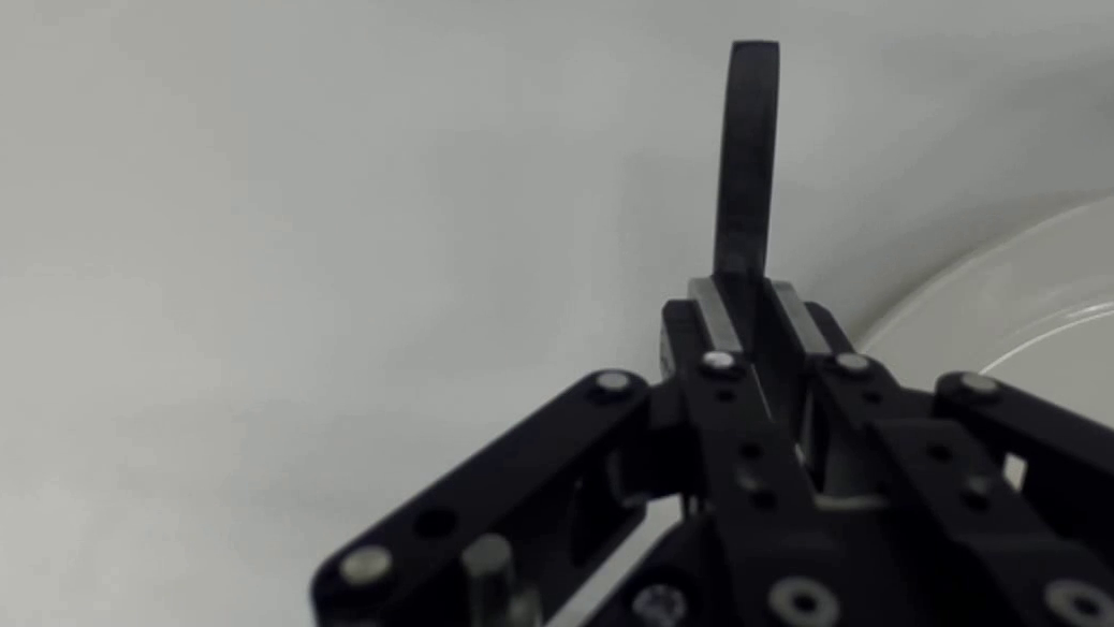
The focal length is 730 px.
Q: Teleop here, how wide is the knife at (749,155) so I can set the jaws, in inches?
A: 0.5 inches
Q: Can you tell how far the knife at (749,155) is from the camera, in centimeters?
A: 16.4 centimeters
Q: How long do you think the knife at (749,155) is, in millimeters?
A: 54 millimeters
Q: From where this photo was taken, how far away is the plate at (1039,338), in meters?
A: 0.232 meters
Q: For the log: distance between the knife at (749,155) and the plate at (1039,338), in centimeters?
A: 13.5 centimeters
